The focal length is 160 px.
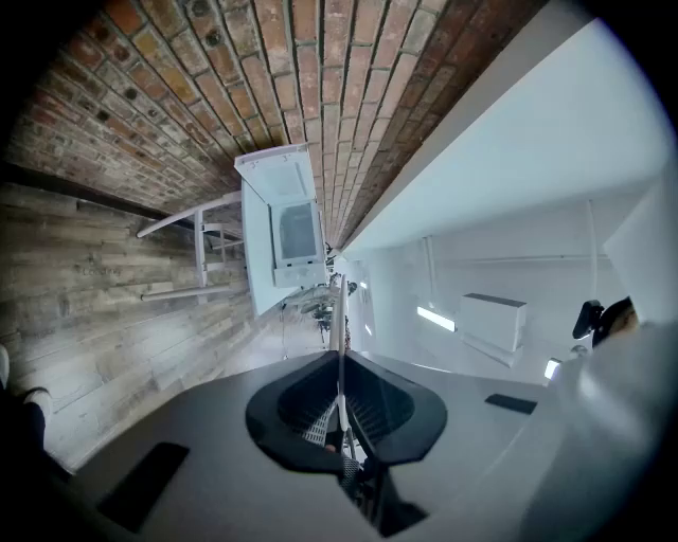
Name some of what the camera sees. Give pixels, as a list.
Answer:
- plate (337, 317)

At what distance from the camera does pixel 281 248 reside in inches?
30.18

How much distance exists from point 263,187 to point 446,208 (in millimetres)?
1180

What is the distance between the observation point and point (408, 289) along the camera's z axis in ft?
11.710

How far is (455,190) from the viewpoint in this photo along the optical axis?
703mm

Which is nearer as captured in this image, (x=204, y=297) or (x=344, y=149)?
(x=344, y=149)

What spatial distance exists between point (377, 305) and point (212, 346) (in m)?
3.421

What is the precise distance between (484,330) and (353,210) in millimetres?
2027

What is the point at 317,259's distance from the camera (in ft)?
2.535

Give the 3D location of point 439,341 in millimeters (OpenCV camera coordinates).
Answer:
(1820, 1327, 2586)

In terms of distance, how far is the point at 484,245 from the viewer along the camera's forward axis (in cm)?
166.0

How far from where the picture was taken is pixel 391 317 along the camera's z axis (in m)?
3.723

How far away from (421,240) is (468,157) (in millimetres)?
2728

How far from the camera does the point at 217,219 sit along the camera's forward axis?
37.76 inches

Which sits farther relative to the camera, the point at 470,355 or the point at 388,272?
the point at 388,272

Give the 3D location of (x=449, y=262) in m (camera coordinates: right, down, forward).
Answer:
(1.758, -0.137, 2.323)

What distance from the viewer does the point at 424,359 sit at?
305.6cm

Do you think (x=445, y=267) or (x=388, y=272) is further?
(x=388, y=272)
